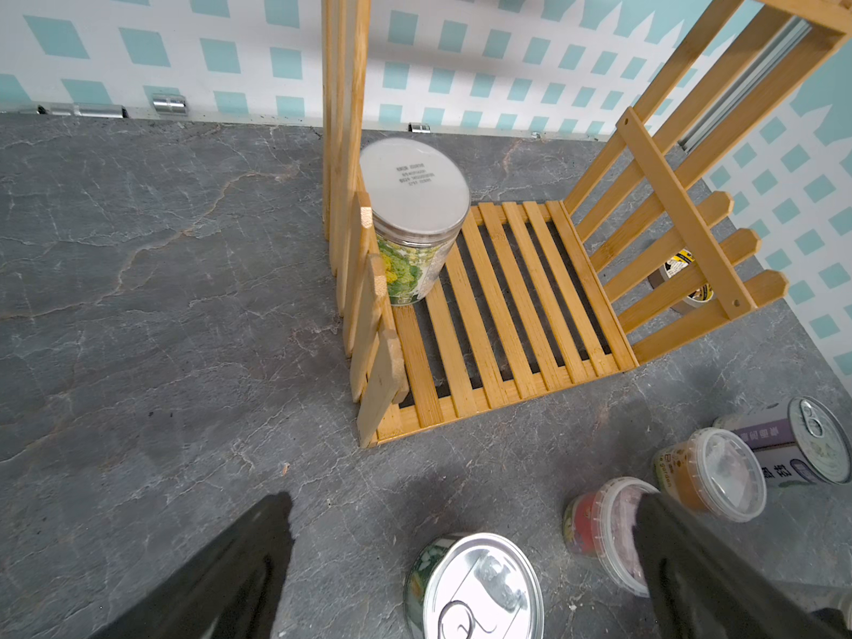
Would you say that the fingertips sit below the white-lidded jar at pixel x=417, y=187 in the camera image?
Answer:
Yes.
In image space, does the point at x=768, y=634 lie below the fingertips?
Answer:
Yes.
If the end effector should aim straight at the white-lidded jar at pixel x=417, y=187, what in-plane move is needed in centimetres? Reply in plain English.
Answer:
Depth aside, aligning with the white-lidded jar at pixel x=417, y=187 needs a move of 3.0 cm left and 4.7 cm up.
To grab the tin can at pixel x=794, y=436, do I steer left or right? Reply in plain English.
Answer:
To center on the tin can at pixel x=794, y=436, the arm must translate right.
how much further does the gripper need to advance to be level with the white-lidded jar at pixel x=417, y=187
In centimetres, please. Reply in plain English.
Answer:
To be level with the white-lidded jar at pixel x=417, y=187, the gripper must still advance 20.4 cm.
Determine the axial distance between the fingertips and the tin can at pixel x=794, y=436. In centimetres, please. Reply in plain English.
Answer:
Depth-wise, along the approach, the tin can at pixel x=794, y=436 lies in front of the fingers by 18.1 cm.
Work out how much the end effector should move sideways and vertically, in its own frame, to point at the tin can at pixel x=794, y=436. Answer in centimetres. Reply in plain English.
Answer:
In gripper coordinates, pointing the fingers straight at the tin can at pixel x=794, y=436 calls for a shift of 30.2 cm right and 15.3 cm down.
